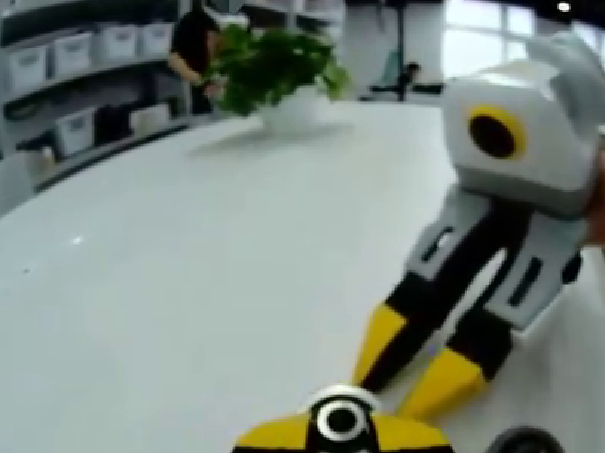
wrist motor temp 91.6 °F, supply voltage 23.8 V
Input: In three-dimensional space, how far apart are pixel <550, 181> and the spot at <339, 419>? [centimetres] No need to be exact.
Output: 13
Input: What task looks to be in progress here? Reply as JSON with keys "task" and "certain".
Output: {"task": "unclear, possibly handling or showing a gripper-like device over a table", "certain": false}
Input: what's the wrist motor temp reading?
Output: 91.6 °F
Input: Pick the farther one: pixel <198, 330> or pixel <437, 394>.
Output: pixel <198, 330>
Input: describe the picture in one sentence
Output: A wide-angle, blurry indoor view of a large white surface with a leafy green plant on it, a white and grey device with yellow-tipped fingers at right, and shelves of bins and a person in the background.
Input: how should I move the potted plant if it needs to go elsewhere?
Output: Grip it by the white pot rather than the leaves, and keep it upright.
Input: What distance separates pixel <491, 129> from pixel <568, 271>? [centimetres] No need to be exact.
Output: 7
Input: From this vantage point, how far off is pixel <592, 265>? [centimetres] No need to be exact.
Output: 21
